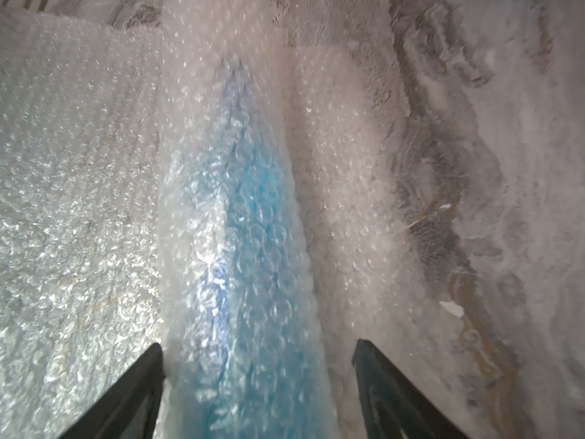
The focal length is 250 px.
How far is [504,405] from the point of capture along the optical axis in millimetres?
142

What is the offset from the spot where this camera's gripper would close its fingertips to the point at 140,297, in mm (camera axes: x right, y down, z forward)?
(-86, -3, 51)

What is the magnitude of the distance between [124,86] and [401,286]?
0.268 metres

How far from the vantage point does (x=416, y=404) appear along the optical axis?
6.8 cm

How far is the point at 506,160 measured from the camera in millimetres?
196

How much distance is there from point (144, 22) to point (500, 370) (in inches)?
15.30

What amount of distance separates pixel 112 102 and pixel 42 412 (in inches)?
8.39

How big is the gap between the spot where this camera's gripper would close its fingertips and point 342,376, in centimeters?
6.7

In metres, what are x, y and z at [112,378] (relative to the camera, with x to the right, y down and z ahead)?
(-0.104, 0.086, 0.131)

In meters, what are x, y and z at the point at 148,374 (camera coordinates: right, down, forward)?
(-0.047, 0.047, 0.076)

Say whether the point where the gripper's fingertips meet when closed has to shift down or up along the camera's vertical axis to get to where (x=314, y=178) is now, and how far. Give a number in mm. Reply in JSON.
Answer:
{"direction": "up", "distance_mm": 77}

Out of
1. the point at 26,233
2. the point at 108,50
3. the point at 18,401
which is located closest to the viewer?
the point at 18,401

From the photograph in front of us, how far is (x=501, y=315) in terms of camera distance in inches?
6.22

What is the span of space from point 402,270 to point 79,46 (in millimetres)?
346

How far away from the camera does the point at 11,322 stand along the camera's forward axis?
0.135 metres

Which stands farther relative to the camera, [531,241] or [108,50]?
[108,50]

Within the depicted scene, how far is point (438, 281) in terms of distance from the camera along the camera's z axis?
0.534 ft

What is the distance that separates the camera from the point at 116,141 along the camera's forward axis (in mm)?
185

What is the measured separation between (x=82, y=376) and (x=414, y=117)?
28.2 centimetres

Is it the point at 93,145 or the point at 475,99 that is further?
the point at 475,99

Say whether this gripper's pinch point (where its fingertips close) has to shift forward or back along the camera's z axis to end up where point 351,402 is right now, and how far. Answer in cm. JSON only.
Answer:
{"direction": "forward", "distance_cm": 4.2}

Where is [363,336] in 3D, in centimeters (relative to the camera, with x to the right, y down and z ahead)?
(4.0, 6.3, 14.9)

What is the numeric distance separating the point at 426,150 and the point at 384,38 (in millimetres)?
118

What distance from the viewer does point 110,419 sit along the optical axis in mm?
57

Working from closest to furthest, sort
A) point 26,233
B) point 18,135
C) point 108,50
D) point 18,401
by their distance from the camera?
point 18,401
point 26,233
point 18,135
point 108,50

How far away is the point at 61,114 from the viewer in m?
0.190

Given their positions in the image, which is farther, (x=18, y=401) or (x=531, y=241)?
(x=531, y=241)
